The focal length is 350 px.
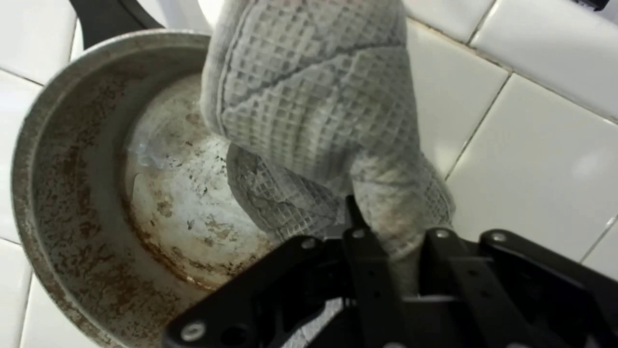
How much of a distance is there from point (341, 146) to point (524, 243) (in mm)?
70

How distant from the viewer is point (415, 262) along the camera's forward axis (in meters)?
0.13

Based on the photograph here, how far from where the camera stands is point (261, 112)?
12.4cm

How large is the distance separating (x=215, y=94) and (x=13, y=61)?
148 mm

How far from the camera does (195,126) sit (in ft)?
0.67

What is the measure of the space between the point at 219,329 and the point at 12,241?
0.754 ft

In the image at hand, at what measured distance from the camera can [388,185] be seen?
13.0cm

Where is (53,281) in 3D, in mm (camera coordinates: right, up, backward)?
(-130, -53, -179)

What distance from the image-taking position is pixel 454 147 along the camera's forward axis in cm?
20.6

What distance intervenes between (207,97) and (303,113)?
0.04m

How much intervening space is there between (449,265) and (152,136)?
0.17m

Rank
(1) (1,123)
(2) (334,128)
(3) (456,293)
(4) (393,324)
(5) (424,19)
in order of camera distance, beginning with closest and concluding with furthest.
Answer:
(4) (393,324)
(3) (456,293)
(2) (334,128)
(5) (424,19)
(1) (1,123)

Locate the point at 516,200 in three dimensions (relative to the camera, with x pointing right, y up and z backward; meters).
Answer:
(0.126, -0.015, -0.217)

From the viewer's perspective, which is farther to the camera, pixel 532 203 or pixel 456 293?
pixel 532 203

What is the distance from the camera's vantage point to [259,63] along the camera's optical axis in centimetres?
11.8

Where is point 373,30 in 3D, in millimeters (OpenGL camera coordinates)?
(20, 48, -116)

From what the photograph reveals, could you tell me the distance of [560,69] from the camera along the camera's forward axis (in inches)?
7.51

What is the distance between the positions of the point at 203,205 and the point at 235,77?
119mm

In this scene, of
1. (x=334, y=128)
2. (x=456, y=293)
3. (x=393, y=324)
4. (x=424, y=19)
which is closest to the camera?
(x=393, y=324)

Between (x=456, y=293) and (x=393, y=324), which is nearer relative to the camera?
(x=393, y=324)

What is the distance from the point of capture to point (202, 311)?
0.09 meters

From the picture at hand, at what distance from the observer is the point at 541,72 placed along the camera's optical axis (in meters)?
0.19
